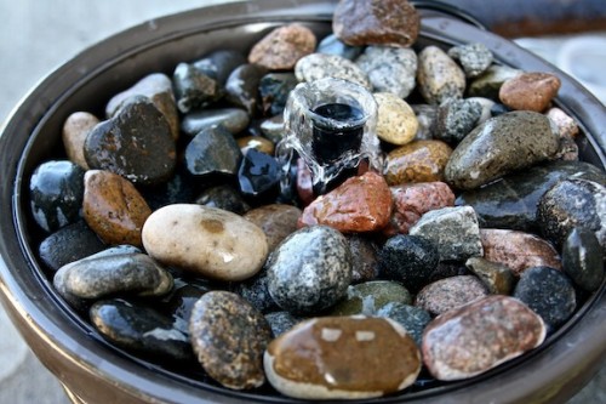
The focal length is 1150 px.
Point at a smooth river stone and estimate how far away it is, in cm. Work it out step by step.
Pixel: (342, 358)
Opposite edges: (263, 362), (419, 354)
Apparent size = √((419 - 263)² + (362 - 354)²) = 156 px
True size ≈ 7.8 cm
Depth = focal length · true size / apparent size = 1150 · 7.8 / 156 = 57.5 cm
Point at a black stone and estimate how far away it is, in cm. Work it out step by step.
Pixel: (141, 330)
Opposite edges: (91, 307), (193, 354)
Apparent size = √((193 - 91)² + (354 - 307)²) = 112 px
True size ≈ 5.8 cm
Depth = focal length · true size / apparent size = 1150 · 5.8 / 112 = 59.6 cm
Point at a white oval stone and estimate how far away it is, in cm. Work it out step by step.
Pixel: (205, 242)
Opposite edges: (143, 227), (266, 255)
Apparent size = √((266 - 143)² + (255 - 227)²) = 126 px
True size ≈ 7.1 cm
Depth = focal length · true size / apparent size = 1150 · 7.1 / 126 = 64.8 cm
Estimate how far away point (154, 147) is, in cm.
72.7
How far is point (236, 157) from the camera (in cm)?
73.5
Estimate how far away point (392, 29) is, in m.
0.804
